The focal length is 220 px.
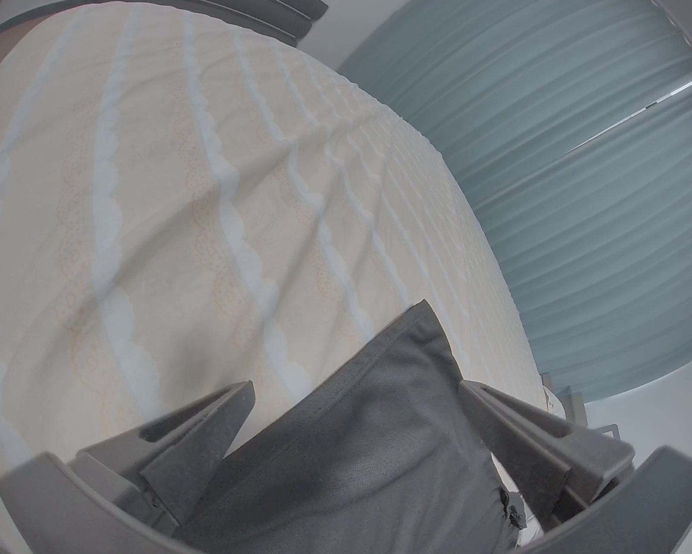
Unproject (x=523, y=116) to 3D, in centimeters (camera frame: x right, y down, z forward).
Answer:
(103.0, -94.5, 89.8)

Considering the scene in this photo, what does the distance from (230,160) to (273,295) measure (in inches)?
4.29

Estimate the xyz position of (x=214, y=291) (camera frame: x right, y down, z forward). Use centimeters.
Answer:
(-7.2, 0.8, 11.3)

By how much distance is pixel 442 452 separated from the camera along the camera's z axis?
176 millimetres

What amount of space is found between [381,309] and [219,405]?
6.14 inches

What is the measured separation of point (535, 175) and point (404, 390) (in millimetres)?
1476

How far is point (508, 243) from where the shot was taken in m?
1.167

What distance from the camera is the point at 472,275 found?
1.592ft

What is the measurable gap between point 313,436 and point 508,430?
0.337ft

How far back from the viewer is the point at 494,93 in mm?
954

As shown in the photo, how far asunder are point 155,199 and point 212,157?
57mm

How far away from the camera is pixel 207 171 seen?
5.19 inches

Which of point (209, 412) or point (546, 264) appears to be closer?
point (209, 412)

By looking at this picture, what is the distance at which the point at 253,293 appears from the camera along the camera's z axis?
0.127 metres

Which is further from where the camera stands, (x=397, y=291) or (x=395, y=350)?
(x=397, y=291)

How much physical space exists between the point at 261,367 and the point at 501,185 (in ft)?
4.964

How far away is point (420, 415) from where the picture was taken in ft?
0.575

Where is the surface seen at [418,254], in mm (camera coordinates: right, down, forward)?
(101, -31, 304)

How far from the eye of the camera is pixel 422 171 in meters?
0.544

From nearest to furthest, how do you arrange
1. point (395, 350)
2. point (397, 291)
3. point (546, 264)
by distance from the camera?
point (395, 350) → point (397, 291) → point (546, 264)

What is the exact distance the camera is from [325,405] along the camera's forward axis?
125mm

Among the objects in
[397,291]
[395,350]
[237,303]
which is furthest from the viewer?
[397,291]

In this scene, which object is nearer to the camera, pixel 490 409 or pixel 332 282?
pixel 490 409
